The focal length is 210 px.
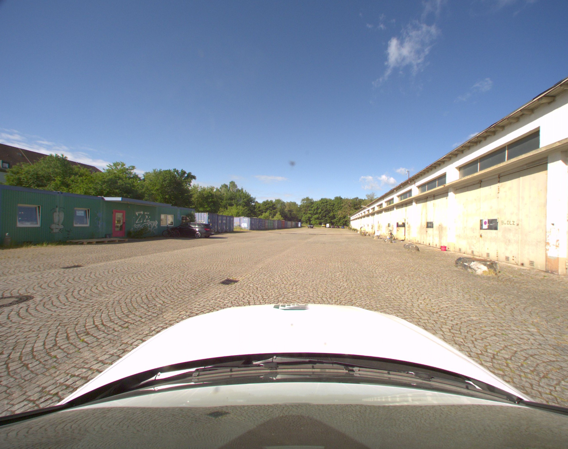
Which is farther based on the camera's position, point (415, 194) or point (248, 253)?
point (415, 194)

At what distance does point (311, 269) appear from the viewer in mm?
7468

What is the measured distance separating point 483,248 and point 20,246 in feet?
74.4

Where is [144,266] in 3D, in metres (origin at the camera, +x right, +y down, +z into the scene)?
(-5.09, 1.49, 7.52)

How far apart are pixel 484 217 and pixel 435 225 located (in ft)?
16.1

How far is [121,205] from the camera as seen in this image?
1642 cm

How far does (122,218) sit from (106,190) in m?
22.2

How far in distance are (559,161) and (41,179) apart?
69.3m

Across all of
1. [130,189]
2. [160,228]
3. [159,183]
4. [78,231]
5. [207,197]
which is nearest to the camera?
[78,231]

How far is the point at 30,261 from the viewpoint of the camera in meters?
7.93

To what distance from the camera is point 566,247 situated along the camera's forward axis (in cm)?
633

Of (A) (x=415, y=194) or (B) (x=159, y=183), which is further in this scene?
(B) (x=159, y=183)

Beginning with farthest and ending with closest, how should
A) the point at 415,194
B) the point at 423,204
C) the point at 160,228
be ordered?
the point at 160,228 > the point at 415,194 > the point at 423,204

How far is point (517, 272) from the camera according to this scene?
6.70 m

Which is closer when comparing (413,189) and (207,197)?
(413,189)

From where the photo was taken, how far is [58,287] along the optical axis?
4.81 m

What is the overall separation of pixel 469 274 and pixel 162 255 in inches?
474

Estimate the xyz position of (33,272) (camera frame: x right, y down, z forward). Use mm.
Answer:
(-7890, 1505, 6597)

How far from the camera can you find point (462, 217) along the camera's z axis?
37.8ft

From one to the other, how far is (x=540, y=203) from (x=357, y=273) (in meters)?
6.68

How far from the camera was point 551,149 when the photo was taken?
6.65 meters

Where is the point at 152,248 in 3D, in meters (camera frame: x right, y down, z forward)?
(-7.98, 1.46, 12.49)

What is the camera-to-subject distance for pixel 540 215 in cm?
715
